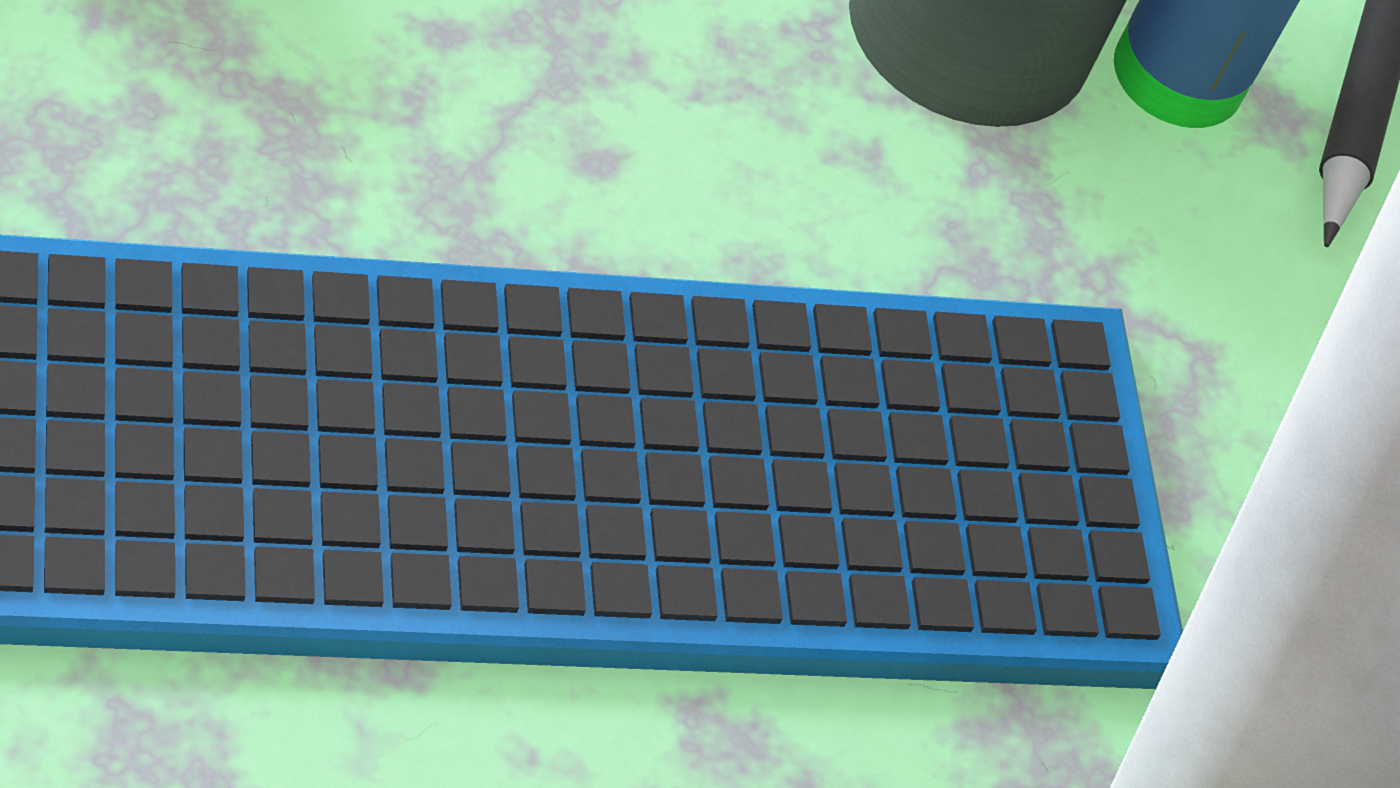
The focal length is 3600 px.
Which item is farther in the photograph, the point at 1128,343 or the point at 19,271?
the point at 1128,343

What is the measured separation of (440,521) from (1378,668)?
1.265 feet

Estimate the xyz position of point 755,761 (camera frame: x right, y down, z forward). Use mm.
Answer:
(16, 103, 1009)

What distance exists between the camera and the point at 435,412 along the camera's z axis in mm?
1029

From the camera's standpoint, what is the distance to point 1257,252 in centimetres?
116.0

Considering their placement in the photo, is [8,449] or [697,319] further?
[697,319]

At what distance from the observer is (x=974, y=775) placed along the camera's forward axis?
1023 millimetres

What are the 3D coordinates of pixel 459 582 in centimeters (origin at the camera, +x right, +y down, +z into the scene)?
(-6.7, 5.2, 100.1)

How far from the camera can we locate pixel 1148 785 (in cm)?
76.0

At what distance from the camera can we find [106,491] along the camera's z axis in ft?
3.254

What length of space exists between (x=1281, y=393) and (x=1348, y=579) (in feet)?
1.536

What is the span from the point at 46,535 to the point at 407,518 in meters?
0.100

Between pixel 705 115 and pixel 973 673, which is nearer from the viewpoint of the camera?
pixel 973 673

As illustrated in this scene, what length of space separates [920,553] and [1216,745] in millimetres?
317

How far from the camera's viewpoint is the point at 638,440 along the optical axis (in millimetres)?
1044

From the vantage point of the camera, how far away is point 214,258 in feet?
3.427

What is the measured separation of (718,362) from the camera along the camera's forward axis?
1063 mm

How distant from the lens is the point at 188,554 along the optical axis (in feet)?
3.226

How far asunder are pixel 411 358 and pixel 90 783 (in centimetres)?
16.0

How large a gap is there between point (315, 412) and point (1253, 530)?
39.4 cm

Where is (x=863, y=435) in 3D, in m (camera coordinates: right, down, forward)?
(0.048, 0.012, 1.060)
